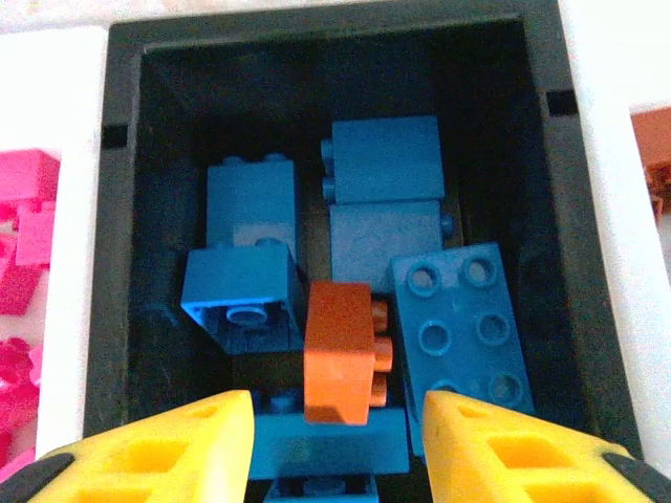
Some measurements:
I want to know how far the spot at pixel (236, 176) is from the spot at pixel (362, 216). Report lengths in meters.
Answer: 0.047 metres
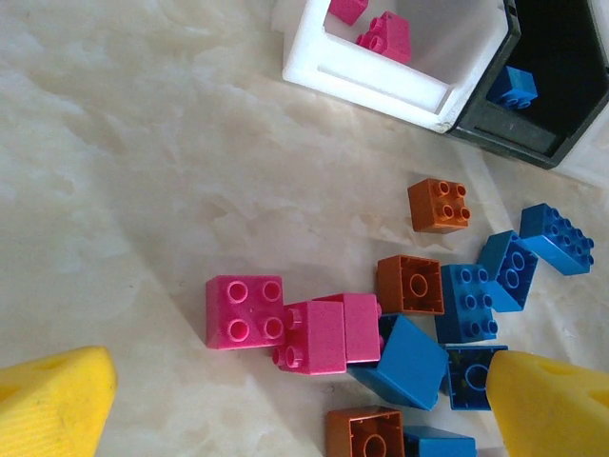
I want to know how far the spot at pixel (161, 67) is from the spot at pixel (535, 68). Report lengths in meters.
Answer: 0.303 metres
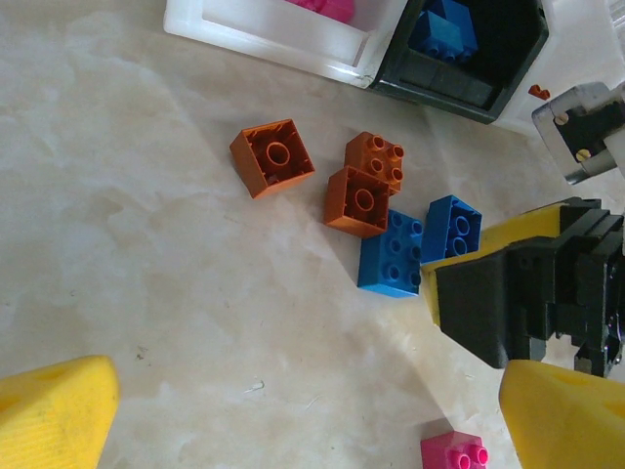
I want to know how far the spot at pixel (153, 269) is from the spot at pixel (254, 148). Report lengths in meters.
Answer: 0.078 metres
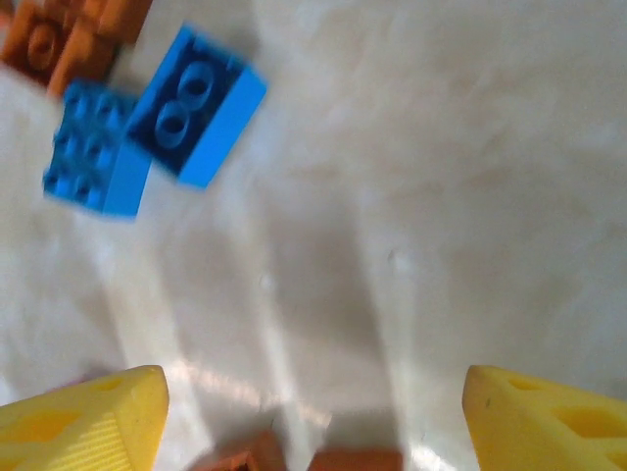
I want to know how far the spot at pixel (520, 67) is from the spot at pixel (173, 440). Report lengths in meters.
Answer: 0.195 metres
